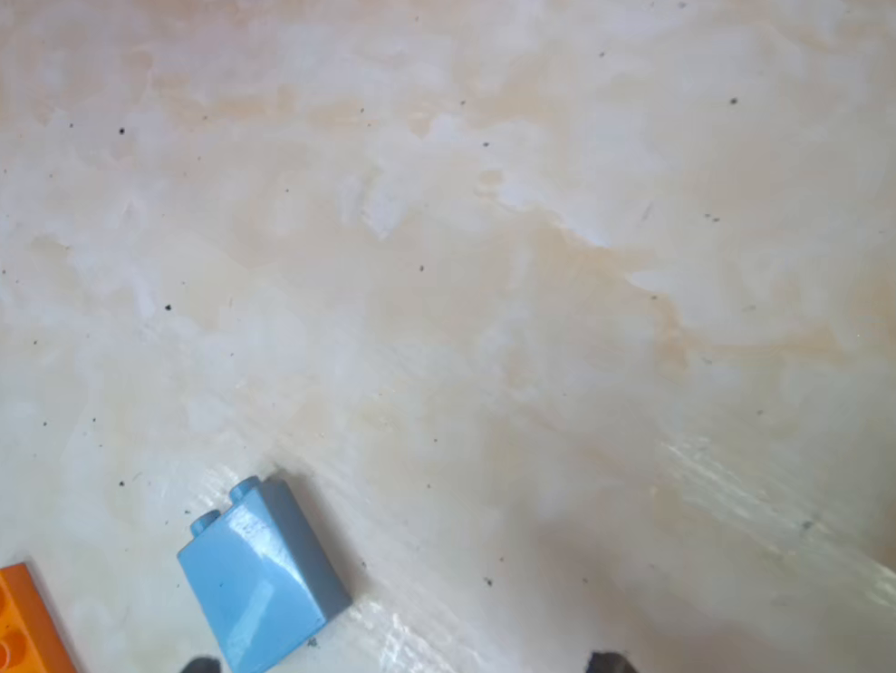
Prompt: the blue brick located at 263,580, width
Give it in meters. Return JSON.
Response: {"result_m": 0.036}

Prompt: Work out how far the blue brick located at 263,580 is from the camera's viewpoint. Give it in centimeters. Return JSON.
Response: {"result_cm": 16.4}

